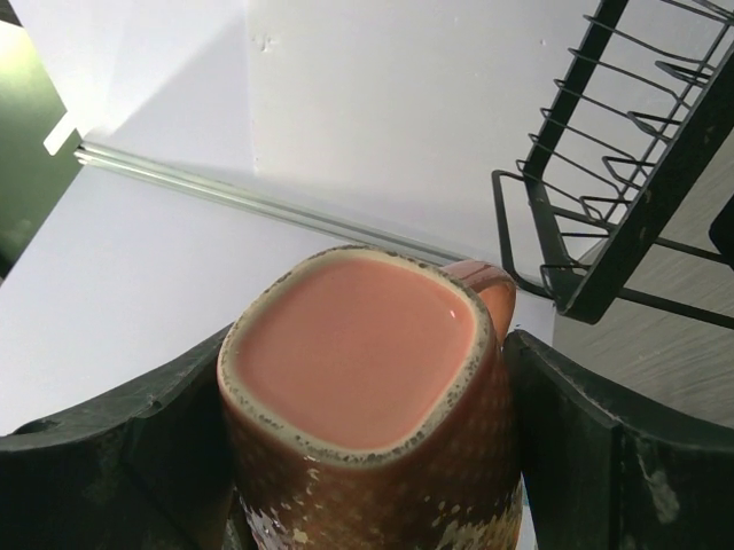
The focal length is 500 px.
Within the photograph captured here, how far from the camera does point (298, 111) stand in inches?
29.40

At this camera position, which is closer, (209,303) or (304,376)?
(304,376)

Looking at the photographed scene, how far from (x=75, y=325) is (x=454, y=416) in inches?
34.55

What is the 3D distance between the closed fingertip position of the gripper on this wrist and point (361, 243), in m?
0.809

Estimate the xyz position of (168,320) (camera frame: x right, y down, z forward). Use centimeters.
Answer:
(-33.4, 7.7, 85.0)

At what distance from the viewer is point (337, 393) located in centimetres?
9.9

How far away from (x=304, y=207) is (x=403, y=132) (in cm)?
29.6

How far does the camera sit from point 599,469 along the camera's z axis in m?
0.081

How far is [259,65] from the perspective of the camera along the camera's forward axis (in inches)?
27.15

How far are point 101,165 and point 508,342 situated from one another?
0.985 metres

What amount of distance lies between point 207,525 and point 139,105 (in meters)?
0.861

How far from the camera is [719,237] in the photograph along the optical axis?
0.419 meters

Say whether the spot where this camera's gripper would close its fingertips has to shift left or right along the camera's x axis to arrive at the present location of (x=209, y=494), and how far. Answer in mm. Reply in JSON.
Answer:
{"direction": "left", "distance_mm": 39}

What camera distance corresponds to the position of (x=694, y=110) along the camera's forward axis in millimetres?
185

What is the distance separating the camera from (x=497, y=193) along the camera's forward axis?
0.353 meters

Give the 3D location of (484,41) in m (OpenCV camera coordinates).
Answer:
(0.136, -0.270, 0.568)

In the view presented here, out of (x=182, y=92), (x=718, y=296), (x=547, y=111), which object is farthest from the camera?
(x=182, y=92)

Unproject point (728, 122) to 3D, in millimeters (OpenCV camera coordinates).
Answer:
(138, -59, 182)

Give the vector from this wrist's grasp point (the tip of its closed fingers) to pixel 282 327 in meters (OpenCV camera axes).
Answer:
(-0.023, -0.008, -0.039)

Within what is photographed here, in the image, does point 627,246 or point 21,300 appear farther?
point 21,300

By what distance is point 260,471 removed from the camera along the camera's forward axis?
9.9 centimetres

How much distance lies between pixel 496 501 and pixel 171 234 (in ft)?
2.953

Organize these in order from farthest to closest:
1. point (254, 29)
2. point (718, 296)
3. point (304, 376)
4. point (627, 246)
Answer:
point (254, 29), point (718, 296), point (627, 246), point (304, 376)

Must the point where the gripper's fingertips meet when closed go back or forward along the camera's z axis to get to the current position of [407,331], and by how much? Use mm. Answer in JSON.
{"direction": "back", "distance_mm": 42}

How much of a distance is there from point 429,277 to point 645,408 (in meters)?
0.052

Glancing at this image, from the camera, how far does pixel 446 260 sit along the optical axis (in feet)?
3.135

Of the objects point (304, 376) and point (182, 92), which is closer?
point (304, 376)
